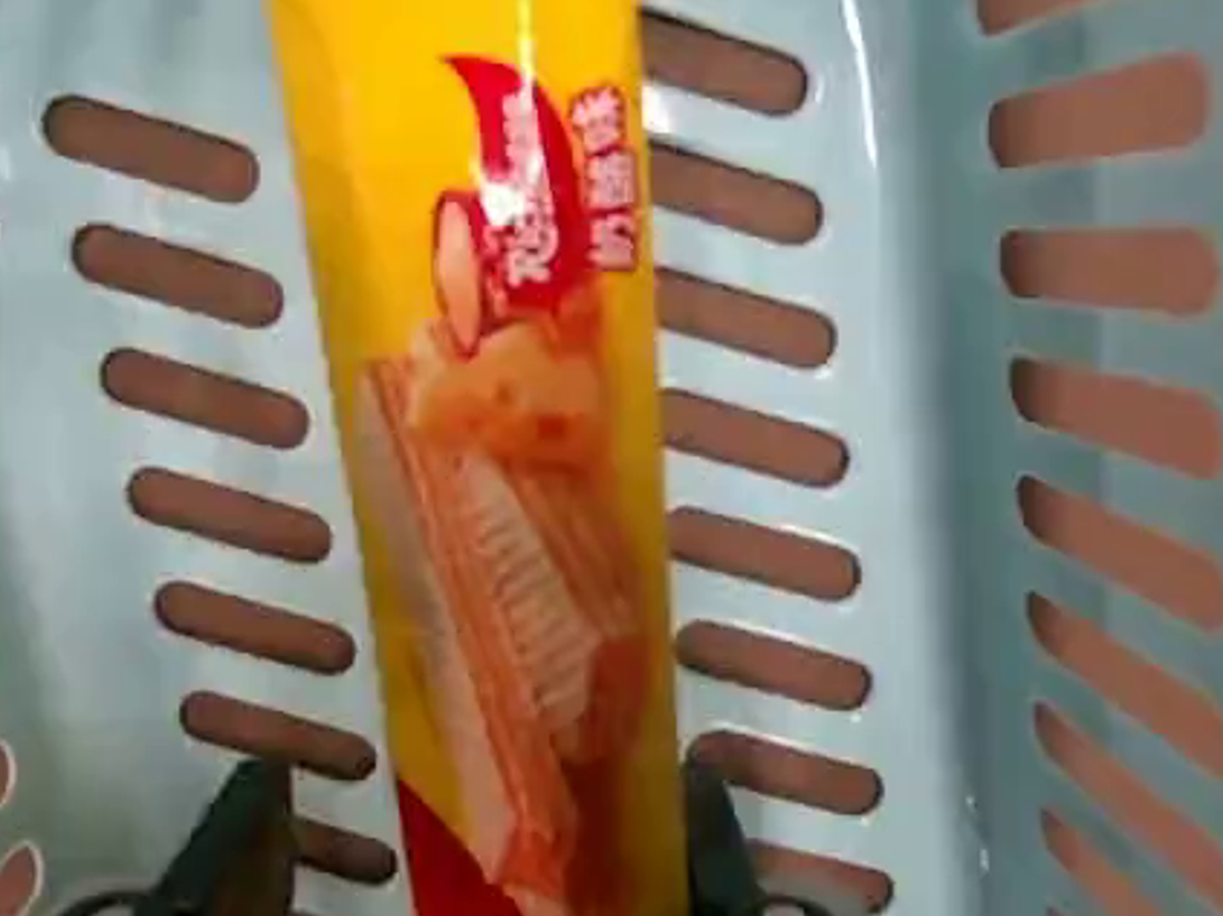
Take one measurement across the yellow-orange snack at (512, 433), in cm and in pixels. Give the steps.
Physical size ≈ 2.9 cm
Edge pixels: (343, 444), (660, 425)
Size in pixels = √((660 − 343)² + (444 − 425)²) = 318 px
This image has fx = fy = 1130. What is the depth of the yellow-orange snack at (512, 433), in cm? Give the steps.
Distance = focal length × physical size / size in pixels = 1130 × 2.9 / 318 = 10.3 cm
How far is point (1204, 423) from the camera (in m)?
0.129
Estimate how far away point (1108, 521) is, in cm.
15.3
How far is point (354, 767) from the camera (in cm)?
21.2
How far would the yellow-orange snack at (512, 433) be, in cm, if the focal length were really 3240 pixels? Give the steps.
Distance = focal length × physical size / size in pixels = 3240 × 2.9 / 318 = 29.5 cm
